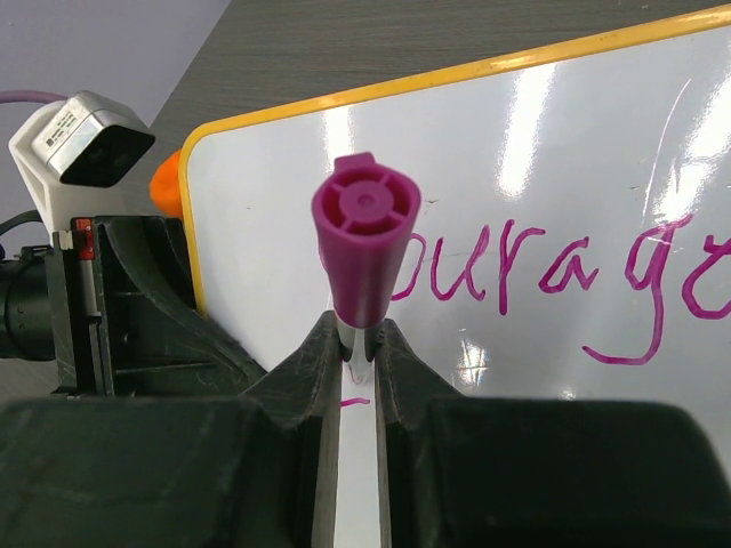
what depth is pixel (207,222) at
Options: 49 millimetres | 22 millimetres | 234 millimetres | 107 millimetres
234 millimetres
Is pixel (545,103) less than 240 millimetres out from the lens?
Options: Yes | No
Yes
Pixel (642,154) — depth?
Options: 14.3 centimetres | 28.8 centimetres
14.3 centimetres
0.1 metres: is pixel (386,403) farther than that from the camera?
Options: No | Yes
No
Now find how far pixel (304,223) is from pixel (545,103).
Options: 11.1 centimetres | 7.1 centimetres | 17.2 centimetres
11.1 centimetres
